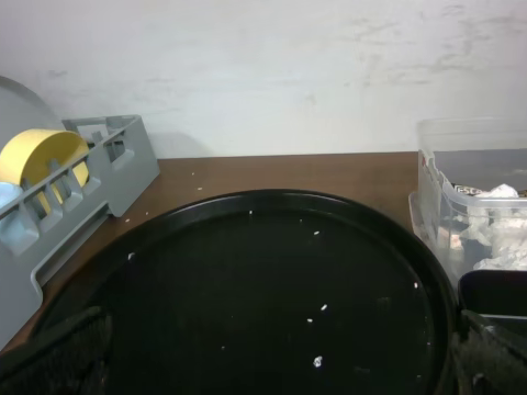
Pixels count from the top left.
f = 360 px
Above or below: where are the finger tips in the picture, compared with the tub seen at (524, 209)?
below

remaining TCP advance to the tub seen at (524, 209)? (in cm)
15.5

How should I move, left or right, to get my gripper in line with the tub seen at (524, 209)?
right

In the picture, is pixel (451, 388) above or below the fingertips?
below

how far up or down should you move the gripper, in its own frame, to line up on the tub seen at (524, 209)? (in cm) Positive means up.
-4.2

